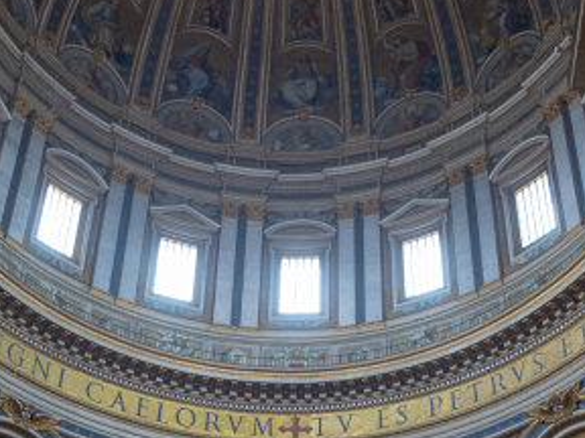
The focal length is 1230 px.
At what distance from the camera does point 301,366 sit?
2496 cm

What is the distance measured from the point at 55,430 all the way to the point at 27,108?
746 cm

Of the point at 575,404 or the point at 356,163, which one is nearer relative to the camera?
the point at 575,404

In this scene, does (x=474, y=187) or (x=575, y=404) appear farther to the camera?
(x=474, y=187)

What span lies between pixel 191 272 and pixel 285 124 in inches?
211

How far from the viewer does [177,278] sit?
26793mm

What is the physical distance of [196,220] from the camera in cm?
2785

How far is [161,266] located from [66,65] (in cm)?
525

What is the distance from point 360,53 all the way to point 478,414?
1130cm

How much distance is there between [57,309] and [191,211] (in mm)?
5311

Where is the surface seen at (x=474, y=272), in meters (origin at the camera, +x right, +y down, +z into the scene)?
(3.79, 1.13, 25.57)

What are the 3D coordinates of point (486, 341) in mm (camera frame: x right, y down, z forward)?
(3687, 2339, 23234)

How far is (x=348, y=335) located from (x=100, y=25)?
977cm

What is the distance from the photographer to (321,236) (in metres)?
28.2

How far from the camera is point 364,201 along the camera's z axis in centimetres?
2851

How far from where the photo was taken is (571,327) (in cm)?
2226

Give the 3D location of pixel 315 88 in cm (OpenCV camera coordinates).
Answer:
(58, -325, 3091)

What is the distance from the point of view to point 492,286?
24696 millimetres

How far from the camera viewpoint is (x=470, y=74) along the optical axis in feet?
96.2

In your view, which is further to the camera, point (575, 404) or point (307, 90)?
point (307, 90)

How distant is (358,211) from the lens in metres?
28.4
